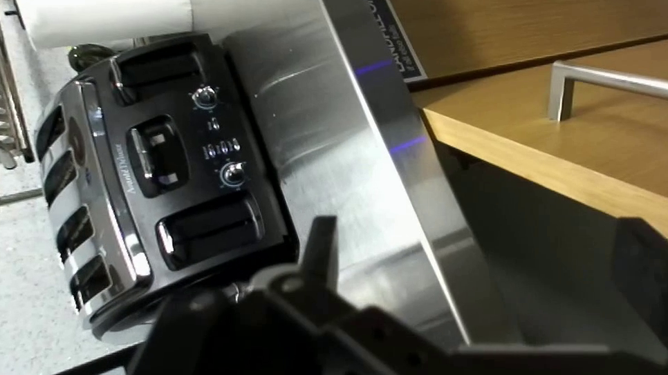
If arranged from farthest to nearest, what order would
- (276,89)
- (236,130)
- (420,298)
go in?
(236,130), (276,89), (420,298)

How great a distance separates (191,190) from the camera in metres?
0.516

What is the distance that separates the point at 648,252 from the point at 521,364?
0.066 m

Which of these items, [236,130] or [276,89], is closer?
[276,89]

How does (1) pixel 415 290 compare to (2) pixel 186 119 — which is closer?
(1) pixel 415 290

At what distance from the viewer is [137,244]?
1.677 feet

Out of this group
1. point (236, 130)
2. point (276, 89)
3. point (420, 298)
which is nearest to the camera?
point (420, 298)

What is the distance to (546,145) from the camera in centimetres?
26.6

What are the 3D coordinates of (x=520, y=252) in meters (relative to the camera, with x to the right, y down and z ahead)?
(0.133, 0.046, 0.352)

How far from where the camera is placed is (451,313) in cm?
29.9

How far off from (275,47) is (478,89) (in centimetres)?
18.3

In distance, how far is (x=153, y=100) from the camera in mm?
543

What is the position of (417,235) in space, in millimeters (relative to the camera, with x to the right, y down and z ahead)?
(52, 30, 315)

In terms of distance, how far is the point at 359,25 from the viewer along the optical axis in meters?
0.358

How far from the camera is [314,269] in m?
0.127

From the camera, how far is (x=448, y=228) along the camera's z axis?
12.42 inches

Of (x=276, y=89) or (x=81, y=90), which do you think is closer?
(x=276, y=89)

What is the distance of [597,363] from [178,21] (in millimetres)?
695

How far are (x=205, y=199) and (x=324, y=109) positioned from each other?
0.609 ft

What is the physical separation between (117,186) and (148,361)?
0.469 m

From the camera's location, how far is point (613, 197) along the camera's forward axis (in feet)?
0.740

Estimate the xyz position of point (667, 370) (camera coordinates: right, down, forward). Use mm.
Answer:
(53, 29, 77)

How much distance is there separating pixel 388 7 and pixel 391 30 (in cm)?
2.3
